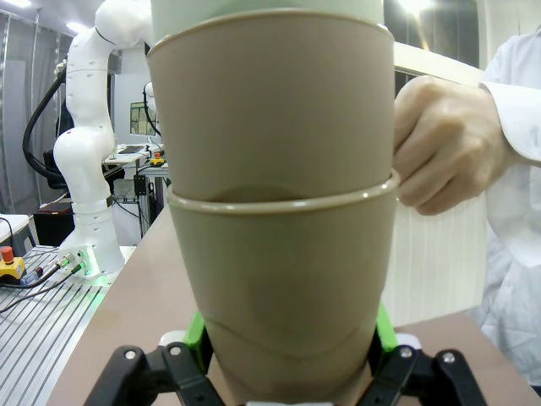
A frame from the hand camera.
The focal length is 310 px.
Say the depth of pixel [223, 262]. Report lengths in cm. It's roughly 7.6cm from the lens.
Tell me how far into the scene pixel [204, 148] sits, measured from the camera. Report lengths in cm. I'd say 6.7cm.
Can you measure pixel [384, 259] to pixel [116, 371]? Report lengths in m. About 0.088m apart.
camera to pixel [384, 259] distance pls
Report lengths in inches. It's about 3.4in away.
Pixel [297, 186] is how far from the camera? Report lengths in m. Approximately 0.066m.
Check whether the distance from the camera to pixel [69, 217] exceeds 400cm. No.
